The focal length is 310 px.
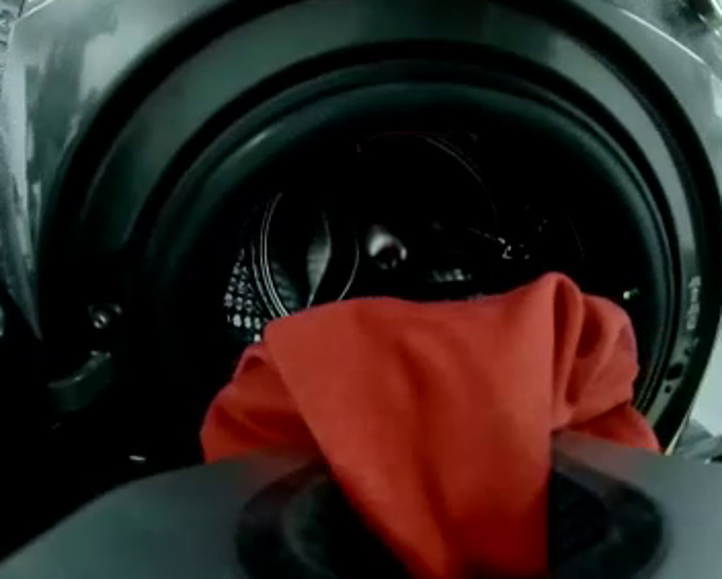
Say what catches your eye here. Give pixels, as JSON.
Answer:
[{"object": "red garment", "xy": [450, 401]}]

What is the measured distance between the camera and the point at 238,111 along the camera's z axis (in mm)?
130

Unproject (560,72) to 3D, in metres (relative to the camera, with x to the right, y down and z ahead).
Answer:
(0.098, -0.114, 0.115)

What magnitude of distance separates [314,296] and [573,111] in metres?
0.55

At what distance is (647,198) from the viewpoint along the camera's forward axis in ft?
0.45

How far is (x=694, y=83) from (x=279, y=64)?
0.823ft

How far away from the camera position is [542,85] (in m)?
0.12

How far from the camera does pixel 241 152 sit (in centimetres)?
13.7

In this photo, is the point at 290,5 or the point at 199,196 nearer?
the point at 290,5

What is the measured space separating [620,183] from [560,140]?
5.2cm

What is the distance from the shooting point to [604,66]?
109mm

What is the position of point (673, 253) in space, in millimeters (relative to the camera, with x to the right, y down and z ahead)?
(216, -22, 145)

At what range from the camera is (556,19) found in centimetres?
10.2

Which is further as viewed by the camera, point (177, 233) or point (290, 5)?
point (177, 233)

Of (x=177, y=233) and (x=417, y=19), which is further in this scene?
(x=177, y=233)

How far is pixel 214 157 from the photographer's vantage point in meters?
0.14

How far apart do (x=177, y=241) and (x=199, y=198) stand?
25mm

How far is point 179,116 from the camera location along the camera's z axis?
127 mm
